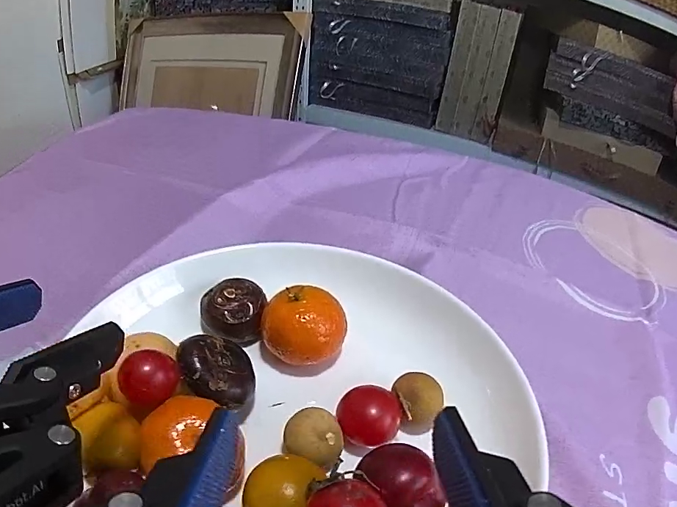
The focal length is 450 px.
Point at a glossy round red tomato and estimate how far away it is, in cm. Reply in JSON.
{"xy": [367, 411], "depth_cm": 20.7}
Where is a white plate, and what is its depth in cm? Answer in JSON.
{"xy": [404, 321], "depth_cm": 27.3}
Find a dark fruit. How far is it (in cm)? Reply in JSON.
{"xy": [216, 367], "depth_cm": 20.9}
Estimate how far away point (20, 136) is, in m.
1.079
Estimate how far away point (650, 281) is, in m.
0.362
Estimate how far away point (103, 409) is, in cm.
18.4
